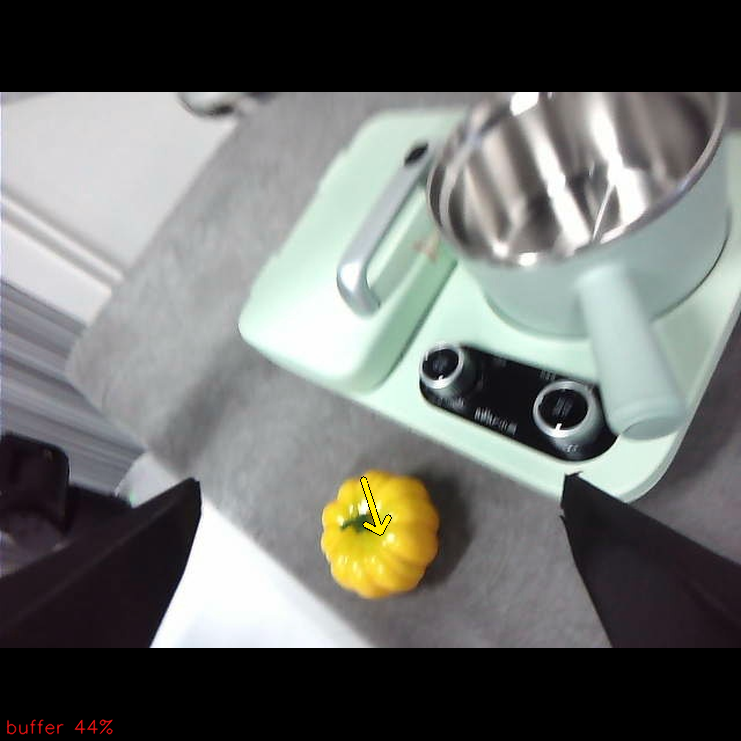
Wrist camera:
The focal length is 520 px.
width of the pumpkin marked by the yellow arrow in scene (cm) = 8.0
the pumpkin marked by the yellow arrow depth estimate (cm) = 33.6
